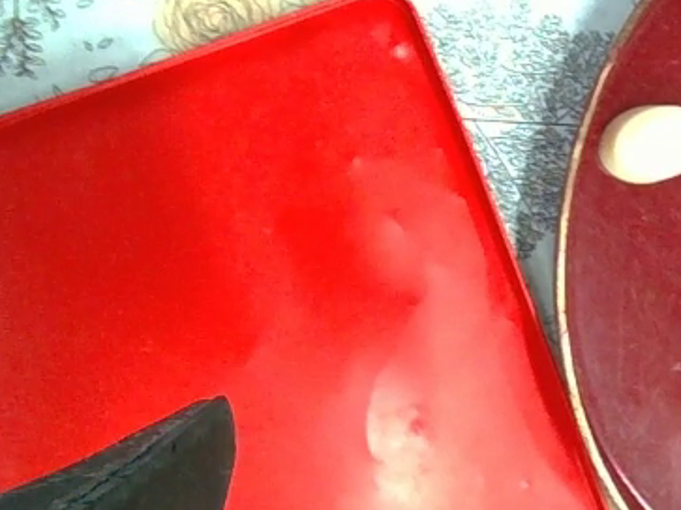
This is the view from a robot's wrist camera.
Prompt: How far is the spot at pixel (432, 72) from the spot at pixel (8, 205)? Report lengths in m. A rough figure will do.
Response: Approx. 0.14 metres.

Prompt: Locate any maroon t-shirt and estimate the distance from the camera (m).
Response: Can't see any maroon t-shirt.

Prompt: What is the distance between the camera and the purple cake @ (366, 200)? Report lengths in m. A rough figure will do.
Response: Purple cake not found.

